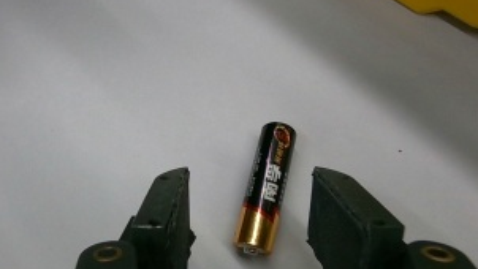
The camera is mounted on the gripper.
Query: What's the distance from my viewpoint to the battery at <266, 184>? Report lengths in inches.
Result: 4.8 in
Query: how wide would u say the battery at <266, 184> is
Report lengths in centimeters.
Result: 1.3 cm
